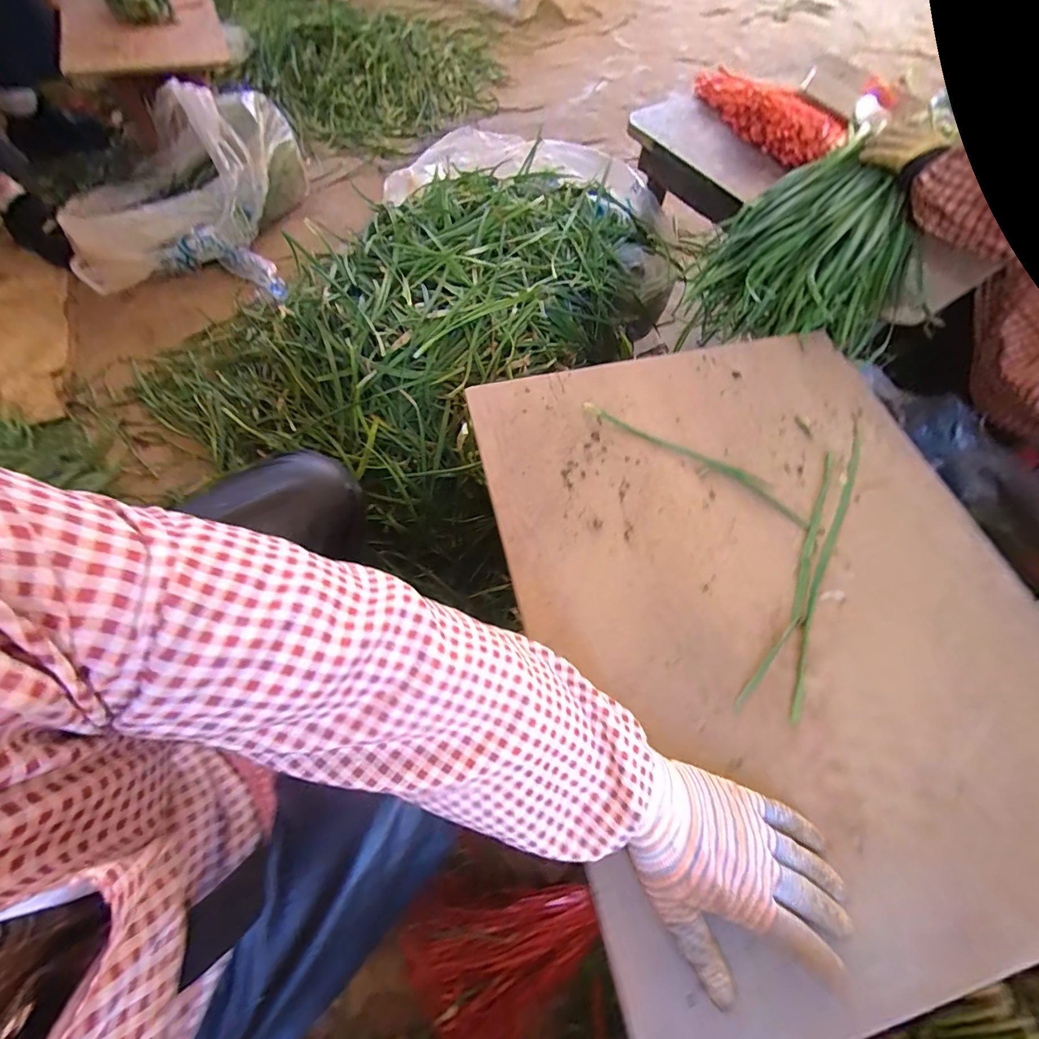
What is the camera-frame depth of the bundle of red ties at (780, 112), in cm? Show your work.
Edges: (701, 72), (827, 154)
Physical size parallel to the image plane ≈ 26.4 cm
Apparent size = √((827 − 701)² + (154 − 72)²) = 150 px
Focal length ≈ 440 px
Distance from the camera = focal length × physical size ÷ apparent size = 440 × 26.4 ÷ 150 = 77.4 cm
